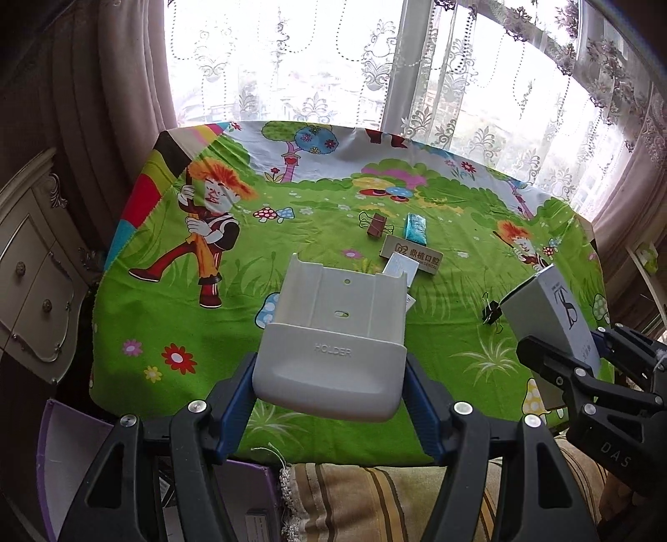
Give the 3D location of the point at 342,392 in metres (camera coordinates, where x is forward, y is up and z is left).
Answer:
(0.093, -0.040, -0.005)

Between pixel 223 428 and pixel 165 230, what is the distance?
0.976ft

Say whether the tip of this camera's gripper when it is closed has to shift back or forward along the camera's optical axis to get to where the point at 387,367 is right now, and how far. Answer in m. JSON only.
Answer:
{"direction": "back", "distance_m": 0.032}

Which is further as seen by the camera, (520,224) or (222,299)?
(520,224)

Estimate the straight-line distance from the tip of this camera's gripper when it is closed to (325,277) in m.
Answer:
0.042

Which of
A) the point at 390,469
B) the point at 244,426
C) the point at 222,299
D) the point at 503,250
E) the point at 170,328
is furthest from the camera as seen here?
the point at 503,250

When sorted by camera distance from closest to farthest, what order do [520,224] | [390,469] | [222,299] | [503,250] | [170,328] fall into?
1. [390,469]
2. [170,328]
3. [222,299]
4. [503,250]
5. [520,224]

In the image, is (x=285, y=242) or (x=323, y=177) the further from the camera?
(x=323, y=177)

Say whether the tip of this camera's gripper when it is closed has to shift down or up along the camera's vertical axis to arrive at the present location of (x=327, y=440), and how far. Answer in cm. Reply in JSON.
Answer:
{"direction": "down", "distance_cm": 9.4}

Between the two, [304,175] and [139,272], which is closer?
[139,272]

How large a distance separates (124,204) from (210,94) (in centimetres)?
34.7

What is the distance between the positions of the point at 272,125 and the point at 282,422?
594mm

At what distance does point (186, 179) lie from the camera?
1.024 ft

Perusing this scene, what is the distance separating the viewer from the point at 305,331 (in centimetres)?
10.6

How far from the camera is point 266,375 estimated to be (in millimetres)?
95

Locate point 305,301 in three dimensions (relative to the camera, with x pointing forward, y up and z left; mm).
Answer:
(130, -7, 12)

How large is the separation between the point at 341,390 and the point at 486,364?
242 mm

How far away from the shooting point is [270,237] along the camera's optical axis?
0.342 metres

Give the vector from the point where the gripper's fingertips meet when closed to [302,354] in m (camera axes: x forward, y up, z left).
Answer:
(-0.030, 0.008, 0.010)

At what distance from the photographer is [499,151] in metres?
0.536

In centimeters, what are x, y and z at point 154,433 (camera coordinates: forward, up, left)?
(6.0, -4.8, 5.8)

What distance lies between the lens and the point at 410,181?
50.3 centimetres

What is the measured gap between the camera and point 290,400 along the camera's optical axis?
0.093 meters

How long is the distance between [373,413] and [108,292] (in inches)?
10.76

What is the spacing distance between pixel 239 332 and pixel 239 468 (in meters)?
0.132

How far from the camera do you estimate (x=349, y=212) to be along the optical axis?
1.314 feet

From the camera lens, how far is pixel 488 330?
27.8 centimetres
